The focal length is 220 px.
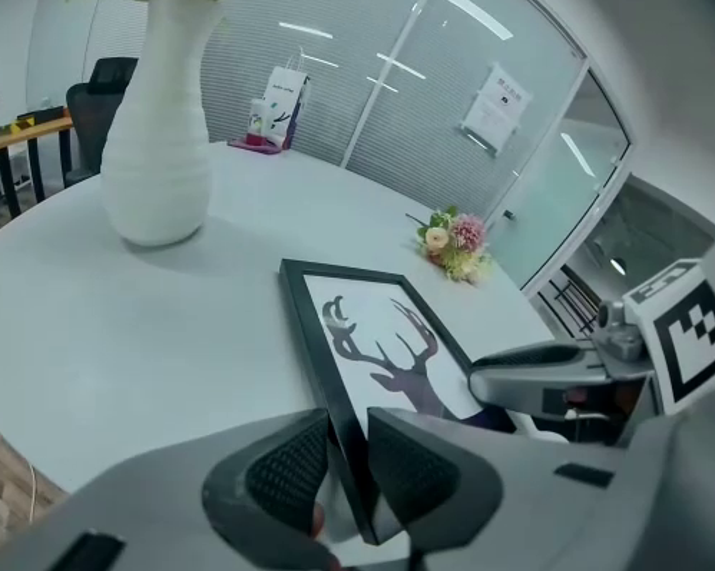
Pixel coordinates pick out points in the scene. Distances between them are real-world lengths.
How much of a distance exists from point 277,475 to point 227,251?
0.192 metres

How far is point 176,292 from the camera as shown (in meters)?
0.131

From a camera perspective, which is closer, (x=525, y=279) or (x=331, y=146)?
(x=331, y=146)

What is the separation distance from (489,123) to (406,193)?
667mm

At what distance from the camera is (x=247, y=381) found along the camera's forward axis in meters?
0.110

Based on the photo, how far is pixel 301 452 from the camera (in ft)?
0.245

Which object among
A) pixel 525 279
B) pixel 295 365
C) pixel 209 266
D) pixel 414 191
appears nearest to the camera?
pixel 295 365

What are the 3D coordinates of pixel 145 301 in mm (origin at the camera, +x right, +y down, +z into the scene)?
(-148, 9, 112)

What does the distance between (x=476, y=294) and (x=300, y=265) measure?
1.087 ft

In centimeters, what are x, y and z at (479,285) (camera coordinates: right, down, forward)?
(25.3, -0.2, 41.9)

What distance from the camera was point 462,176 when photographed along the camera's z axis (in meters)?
1.207

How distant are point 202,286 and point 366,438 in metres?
0.158

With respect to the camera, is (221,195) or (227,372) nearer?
(227,372)

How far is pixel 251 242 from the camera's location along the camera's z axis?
0.698 ft

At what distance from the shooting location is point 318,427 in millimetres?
92

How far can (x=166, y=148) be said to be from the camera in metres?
0.109

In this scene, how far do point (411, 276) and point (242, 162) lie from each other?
45.1cm

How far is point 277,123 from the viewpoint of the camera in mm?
612

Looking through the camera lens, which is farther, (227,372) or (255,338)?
(255,338)

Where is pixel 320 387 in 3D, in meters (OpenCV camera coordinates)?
(-0.021, 0.059, 0.117)

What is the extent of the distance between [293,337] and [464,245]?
321 millimetres

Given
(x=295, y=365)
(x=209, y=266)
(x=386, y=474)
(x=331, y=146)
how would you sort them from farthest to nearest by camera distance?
(x=331, y=146)
(x=209, y=266)
(x=295, y=365)
(x=386, y=474)

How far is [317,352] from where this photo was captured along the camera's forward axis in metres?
0.130
